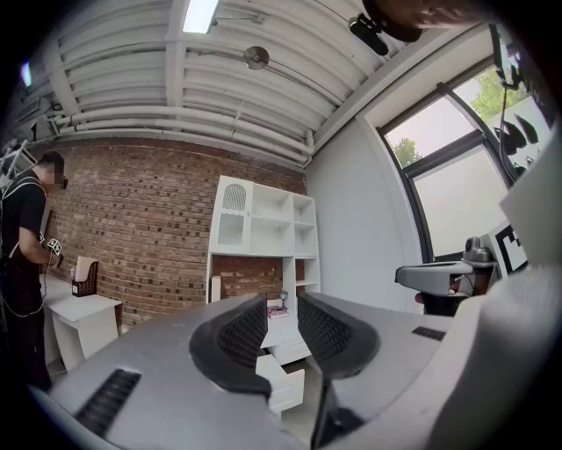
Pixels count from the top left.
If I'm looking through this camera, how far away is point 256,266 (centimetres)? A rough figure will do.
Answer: 131 centimetres
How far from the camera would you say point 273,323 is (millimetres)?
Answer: 810 millimetres
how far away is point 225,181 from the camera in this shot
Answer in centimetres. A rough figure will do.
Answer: 106 centimetres
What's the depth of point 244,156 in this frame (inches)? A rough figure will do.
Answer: 63 inches
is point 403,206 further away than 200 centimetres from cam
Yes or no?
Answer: no
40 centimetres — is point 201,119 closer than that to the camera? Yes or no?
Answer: no
